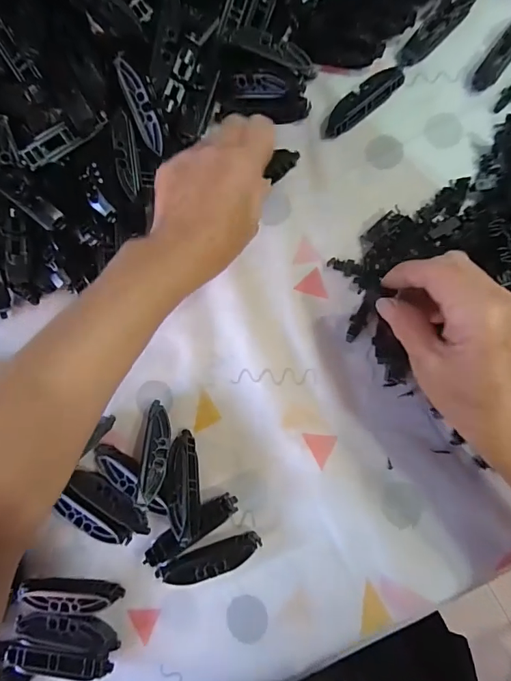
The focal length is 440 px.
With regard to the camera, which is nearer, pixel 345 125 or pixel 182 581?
pixel 182 581

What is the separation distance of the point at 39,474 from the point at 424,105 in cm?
40.5

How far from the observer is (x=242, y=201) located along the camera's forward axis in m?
0.31

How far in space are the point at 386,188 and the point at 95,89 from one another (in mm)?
246

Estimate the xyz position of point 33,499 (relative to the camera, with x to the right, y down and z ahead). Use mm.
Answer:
(-112, 80, 223)

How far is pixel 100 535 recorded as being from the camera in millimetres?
340

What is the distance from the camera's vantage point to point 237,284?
36.7cm

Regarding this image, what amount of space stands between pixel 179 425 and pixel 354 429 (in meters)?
0.14

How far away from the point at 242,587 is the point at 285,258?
0.26 metres

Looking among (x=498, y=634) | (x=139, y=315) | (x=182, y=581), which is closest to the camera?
(x=139, y=315)

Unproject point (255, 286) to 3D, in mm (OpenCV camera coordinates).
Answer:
(0, -45, 368)

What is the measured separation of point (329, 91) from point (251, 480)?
0.34m

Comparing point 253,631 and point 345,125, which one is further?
point 345,125

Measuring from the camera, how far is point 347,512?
0.34 metres

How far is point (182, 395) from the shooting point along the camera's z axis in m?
0.37

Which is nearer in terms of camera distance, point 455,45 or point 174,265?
point 174,265

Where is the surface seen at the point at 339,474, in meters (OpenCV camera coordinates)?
(0.064, 0.103, 0.339)

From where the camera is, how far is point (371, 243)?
0.36 metres

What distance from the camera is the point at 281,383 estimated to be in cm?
35.2

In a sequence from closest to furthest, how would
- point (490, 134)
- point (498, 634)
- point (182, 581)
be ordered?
point (182, 581), point (490, 134), point (498, 634)

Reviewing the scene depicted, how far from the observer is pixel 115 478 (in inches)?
13.57

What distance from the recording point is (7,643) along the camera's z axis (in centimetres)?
33.2

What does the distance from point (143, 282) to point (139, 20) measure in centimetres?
23.1
